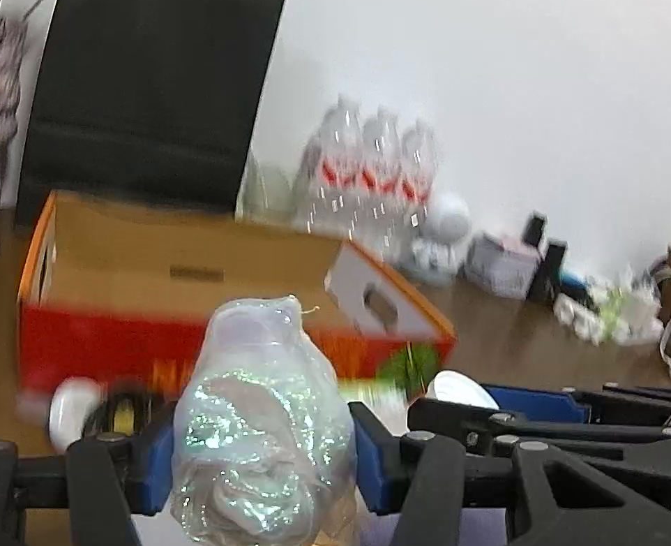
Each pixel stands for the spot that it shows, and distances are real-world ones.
A straight line from the spot at pixel <568, 116> to the spot at pixel <323, 255> would be 23.0 inches long.
Between the spot at pixel <298, 539> and the spot at pixel <602, 260>, the greater distance from the camera belongs to the spot at pixel <602, 260>.
The estimated depth of the spot at pixel <146, 118> from the camera is 20.8 inches.
The spot at pixel <323, 255> has a depth from the camera of 23.0 inches.
Relative to the camera, the spot at pixel <423, 453> sits at a depth of 4.0 inches.
In camera coordinates, the spot at pixel <379, 4> has a depth of 26.3 inches.
